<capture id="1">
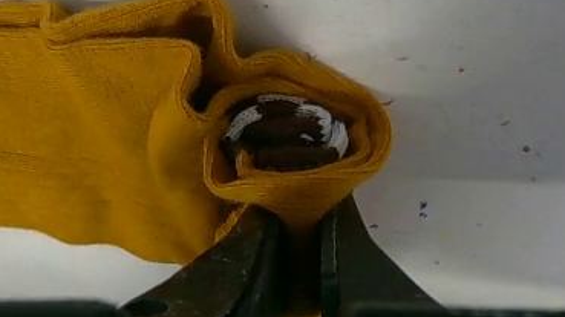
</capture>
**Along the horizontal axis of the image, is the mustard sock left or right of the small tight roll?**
left

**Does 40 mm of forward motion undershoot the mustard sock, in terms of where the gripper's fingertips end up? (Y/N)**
N

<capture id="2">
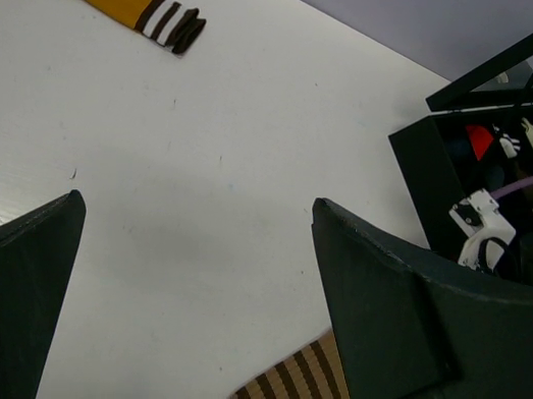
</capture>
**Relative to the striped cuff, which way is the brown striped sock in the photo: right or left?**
right

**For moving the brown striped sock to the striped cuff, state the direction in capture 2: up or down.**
up

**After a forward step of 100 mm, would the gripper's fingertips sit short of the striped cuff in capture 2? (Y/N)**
Y

